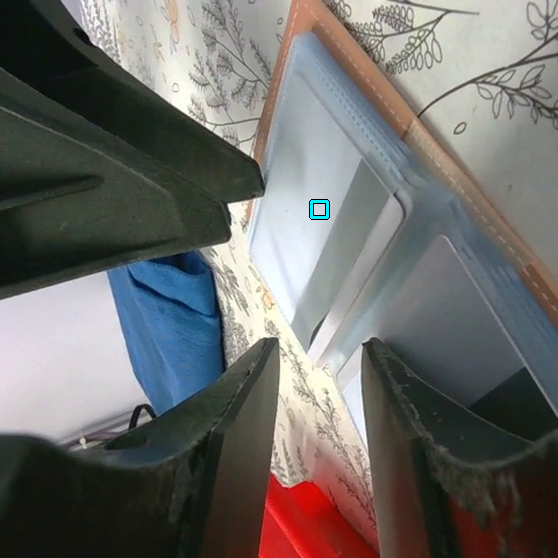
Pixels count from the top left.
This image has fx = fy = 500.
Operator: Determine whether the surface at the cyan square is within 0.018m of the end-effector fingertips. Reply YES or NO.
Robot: NO.
